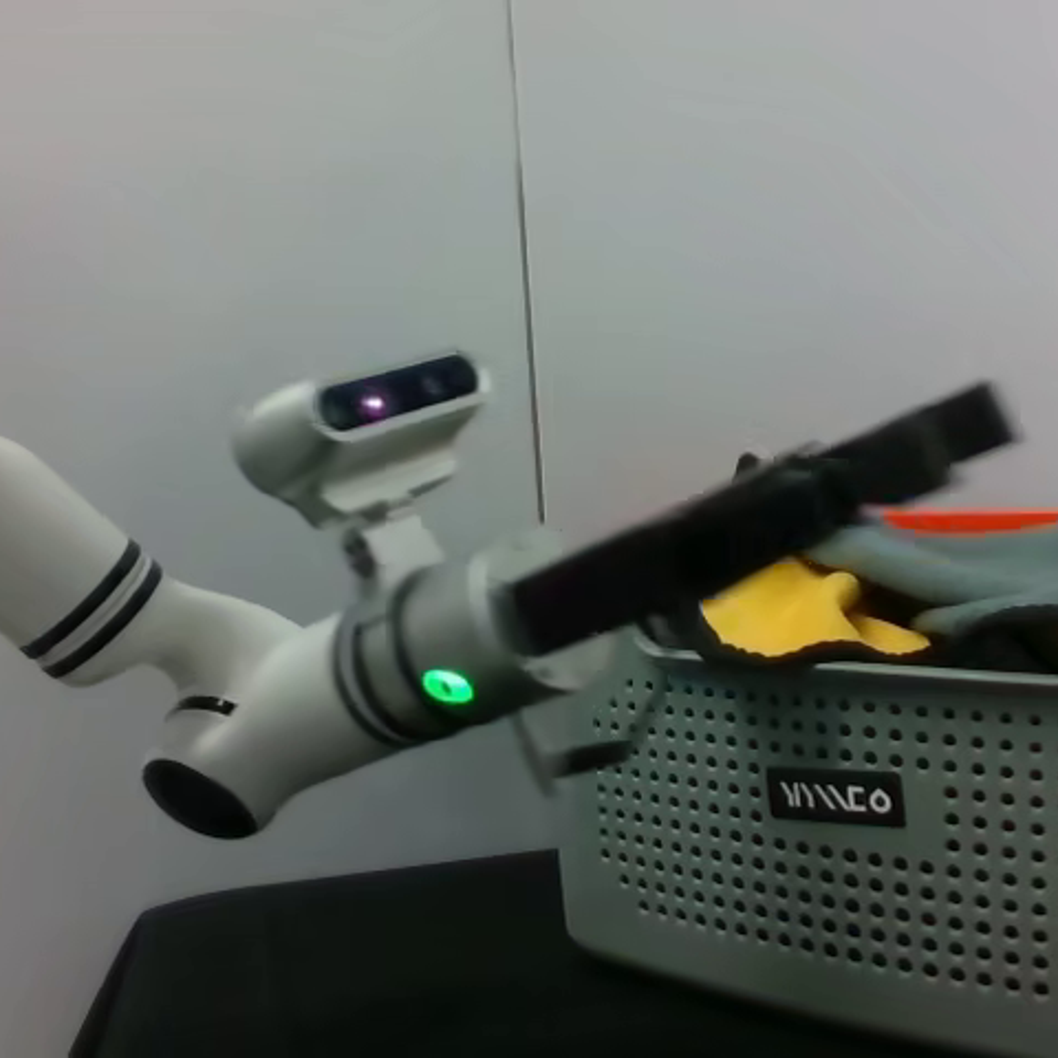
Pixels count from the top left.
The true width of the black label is 22 millimetres.
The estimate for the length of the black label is 56 millimetres.
